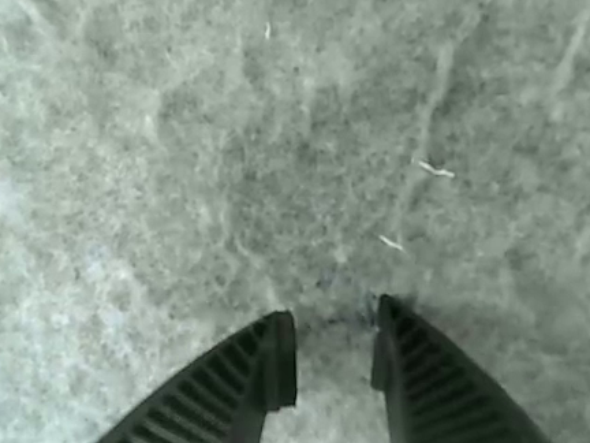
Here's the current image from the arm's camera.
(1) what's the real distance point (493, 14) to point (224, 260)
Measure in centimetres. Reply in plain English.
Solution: The 3D distance between point (493, 14) and point (224, 260) comes to 6.6 centimeters.
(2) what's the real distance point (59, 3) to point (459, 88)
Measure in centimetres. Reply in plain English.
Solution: The 3D distance between point (59, 3) and point (459, 88) comes to 7.2 centimeters.
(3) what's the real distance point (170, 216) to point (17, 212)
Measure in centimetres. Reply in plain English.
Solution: The 3D distance between point (170, 216) and point (17, 212) comes to 2.9 centimeters.
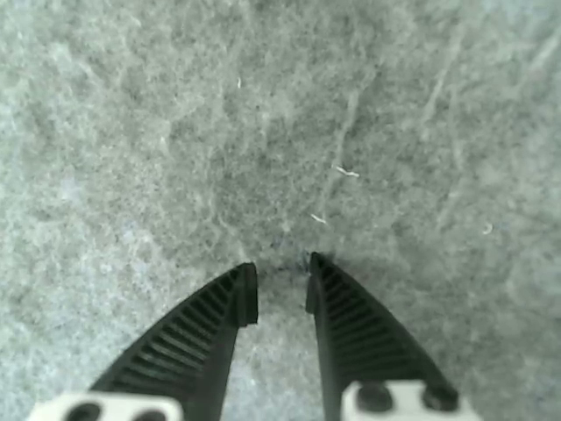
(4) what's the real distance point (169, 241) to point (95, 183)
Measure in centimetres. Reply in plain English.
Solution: The 3D distance between point (169, 241) and point (95, 183) comes to 2.7 centimeters.
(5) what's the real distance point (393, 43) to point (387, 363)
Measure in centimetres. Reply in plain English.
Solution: The 3D distance between point (393, 43) and point (387, 363) comes to 8.0 centimeters.
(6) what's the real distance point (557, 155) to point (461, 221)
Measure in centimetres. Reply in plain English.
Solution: The 3D distance between point (557, 155) and point (461, 221) comes to 3.1 centimeters.
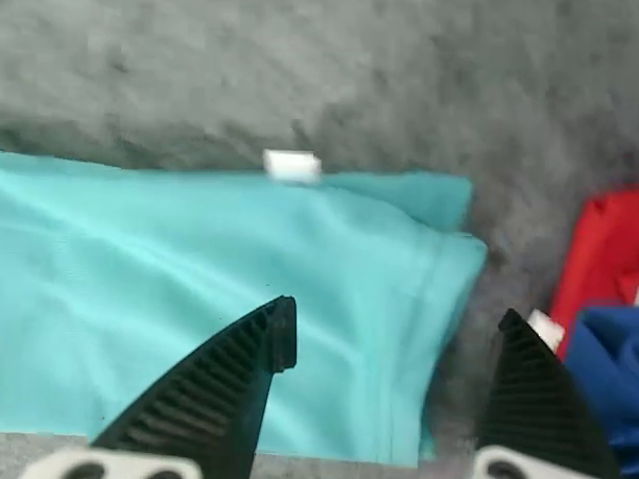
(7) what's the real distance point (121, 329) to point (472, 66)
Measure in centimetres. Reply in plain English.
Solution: The 3D distance between point (121, 329) and point (472, 66) comes to 16.5 centimeters.
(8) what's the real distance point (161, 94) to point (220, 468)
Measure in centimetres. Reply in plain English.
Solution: The 3D distance between point (161, 94) and point (220, 468) comes to 11.3 centimeters.
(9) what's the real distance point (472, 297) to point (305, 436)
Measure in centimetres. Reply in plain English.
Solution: The 3D distance between point (472, 297) and point (305, 436) comes to 10.5 centimeters.
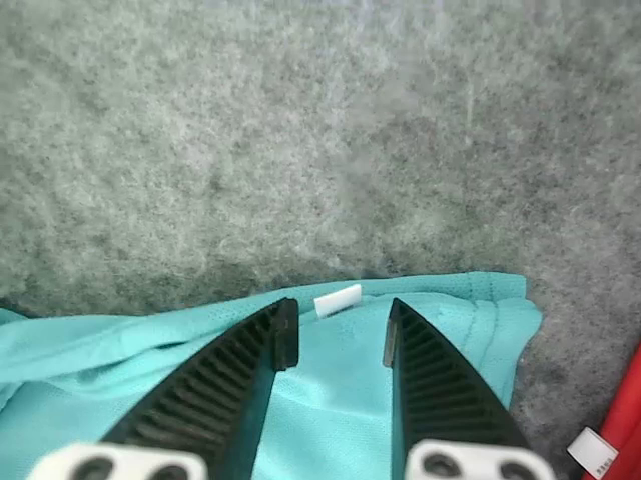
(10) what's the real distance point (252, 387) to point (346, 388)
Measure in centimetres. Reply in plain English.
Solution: The 3D distance between point (252, 387) and point (346, 388) comes to 7.2 centimeters.
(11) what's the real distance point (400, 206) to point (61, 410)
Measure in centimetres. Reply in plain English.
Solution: The 3D distance between point (400, 206) and point (61, 410) comes to 14.3 centimeters.
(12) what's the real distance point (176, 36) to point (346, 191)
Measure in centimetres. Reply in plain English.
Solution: The 3D distance between point (176, 36) and point (346, 191) comes to 6.4 centimeters.
